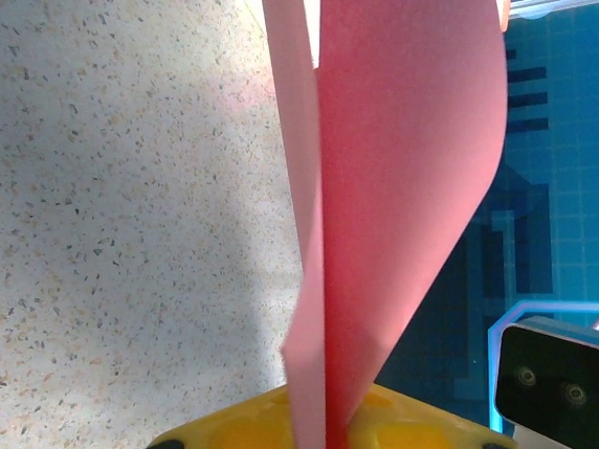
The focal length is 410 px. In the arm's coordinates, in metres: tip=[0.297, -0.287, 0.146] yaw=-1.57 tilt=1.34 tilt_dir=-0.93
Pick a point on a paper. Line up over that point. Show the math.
Paper: pixel (400, 188)
Spot straight below the gripper: left of the image
Offset right in the image ≈ -0.021 m, ignoring height (the point only appears right of the landing spot because of the viewpoint)
Offset up in the image ≈ 0.042 m
Image right, in the arm's axes = (cos(yaw), sin(yaw)) = (cos(-1.57), sin(-1.57)) = (0.001, -1.000)
Image up, in the arm's axes = (-sin(yaw), cos(yaw)) = (1.000, 0.001)
Move = offset right × image right + offset up × image up = -0.021 × (0.001, -1.000) + 0.042 × (1.000, 0.001) = (0.042, 0.021) m
New position = tip + move = (0.297, -0.287) + (0.042, 0.021) = (0.339, -0.266) m
Length of the move = √(0.042² + 0.021²) = 0.047 m
Already lined up (within 0.02 m)? 0.047 ≥ 0.02, so no
